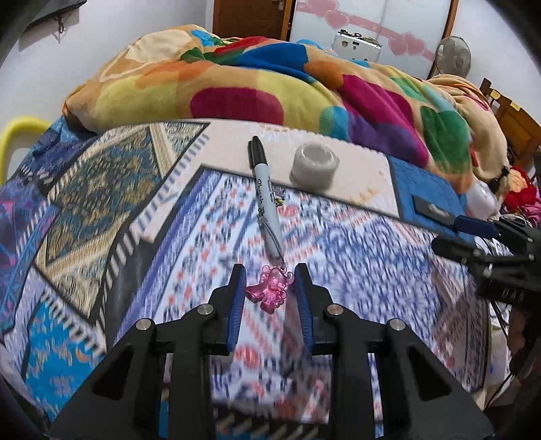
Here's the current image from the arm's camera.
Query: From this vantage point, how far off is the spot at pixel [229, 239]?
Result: About 14.1 cm
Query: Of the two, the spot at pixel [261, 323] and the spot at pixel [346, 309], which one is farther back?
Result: The spot at pixel [261, 323]
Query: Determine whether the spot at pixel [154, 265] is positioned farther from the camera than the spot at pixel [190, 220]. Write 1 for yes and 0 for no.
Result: 0
